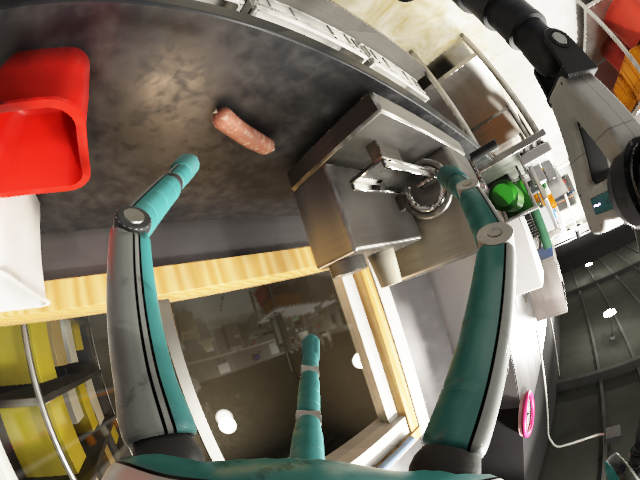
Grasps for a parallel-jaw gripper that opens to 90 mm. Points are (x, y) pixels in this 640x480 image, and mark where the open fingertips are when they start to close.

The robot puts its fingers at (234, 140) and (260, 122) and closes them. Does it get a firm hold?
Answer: Yes

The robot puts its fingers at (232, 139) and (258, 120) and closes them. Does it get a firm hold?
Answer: Yes

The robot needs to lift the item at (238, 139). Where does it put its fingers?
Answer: [[207, 127], [257, 113]]

